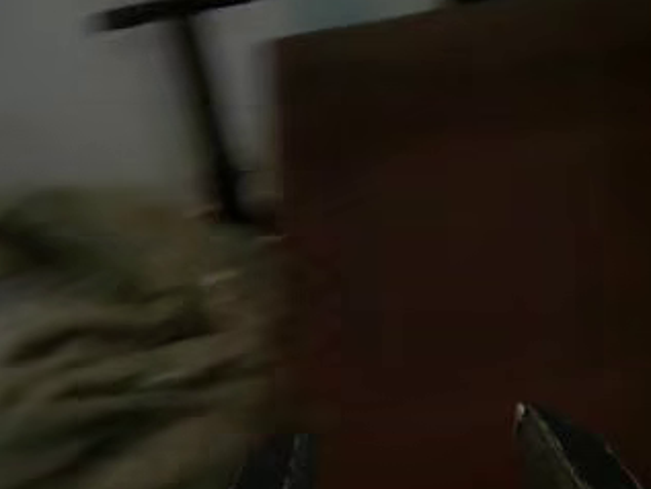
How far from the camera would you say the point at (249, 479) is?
About 0.090m.
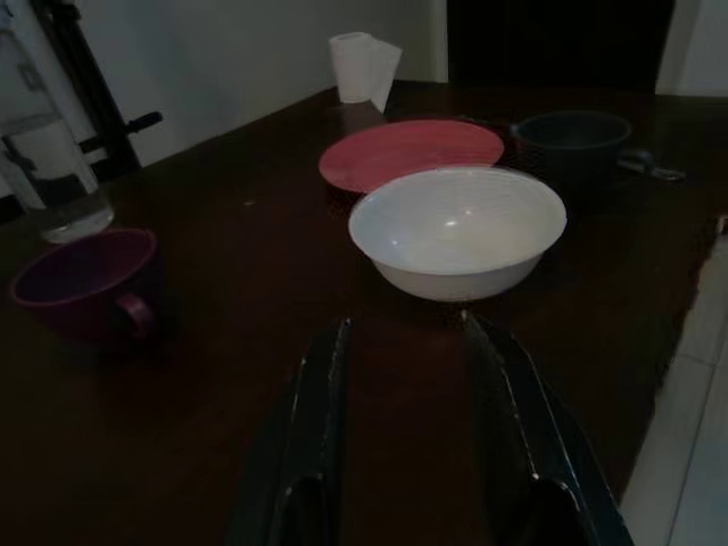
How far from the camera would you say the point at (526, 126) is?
About 0.464m.
